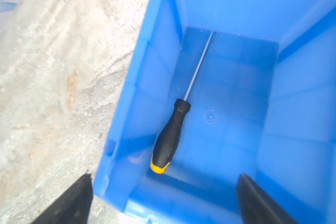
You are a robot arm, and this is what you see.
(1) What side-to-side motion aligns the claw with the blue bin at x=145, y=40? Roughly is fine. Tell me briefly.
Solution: 2 centimetres to the left.
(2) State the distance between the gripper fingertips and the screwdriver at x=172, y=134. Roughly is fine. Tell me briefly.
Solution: My estimate: 12 centimetres.
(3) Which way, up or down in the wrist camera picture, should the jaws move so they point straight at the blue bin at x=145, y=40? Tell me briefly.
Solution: Camera frame says up.
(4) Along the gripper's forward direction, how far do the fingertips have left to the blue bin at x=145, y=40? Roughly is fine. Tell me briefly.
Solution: Approx. 8 centimetres.
